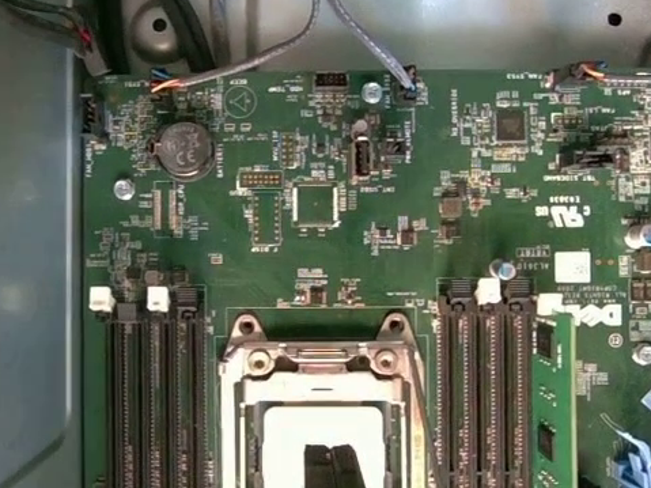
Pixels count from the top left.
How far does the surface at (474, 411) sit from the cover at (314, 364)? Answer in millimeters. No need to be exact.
I get 61 millimeters.
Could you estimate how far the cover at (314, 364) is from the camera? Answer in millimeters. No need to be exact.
About 197 millimeters.
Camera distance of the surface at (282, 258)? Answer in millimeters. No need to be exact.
It's about 203 millimeters away.
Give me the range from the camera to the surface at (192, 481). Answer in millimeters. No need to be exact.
198 millimeters or so.
